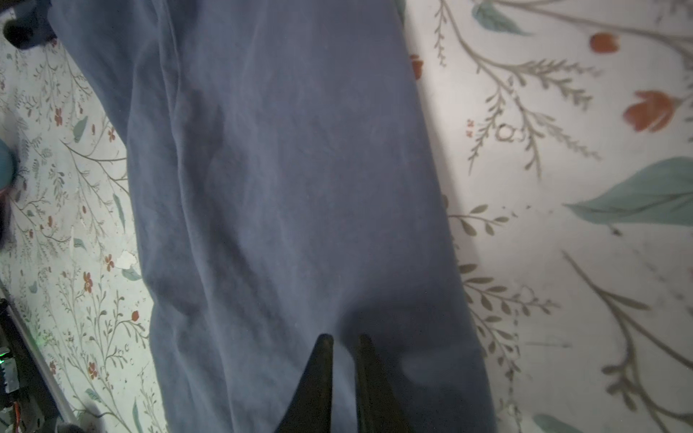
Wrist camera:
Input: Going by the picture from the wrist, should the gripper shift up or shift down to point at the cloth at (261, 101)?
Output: up
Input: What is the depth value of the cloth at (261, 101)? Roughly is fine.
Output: approx. 5 inches
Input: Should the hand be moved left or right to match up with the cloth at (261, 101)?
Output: left
